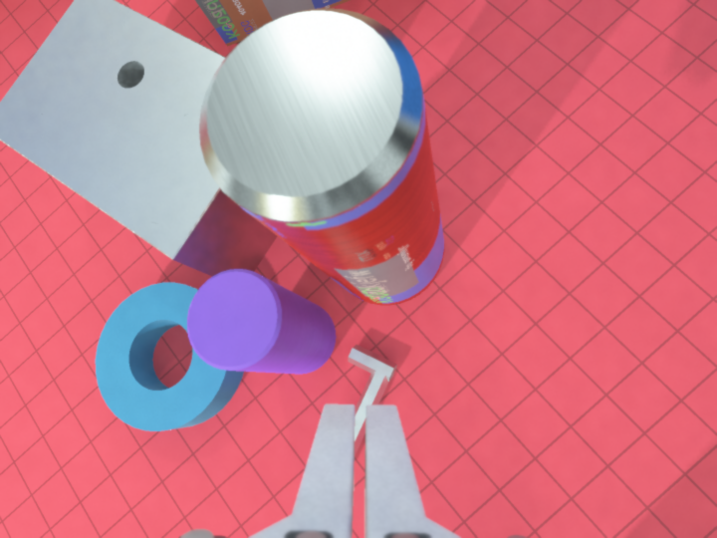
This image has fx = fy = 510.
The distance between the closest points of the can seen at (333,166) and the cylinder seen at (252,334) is 0.014 m.
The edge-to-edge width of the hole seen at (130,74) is 0.013 m.
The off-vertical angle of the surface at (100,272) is 90°.
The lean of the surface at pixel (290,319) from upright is 0°.
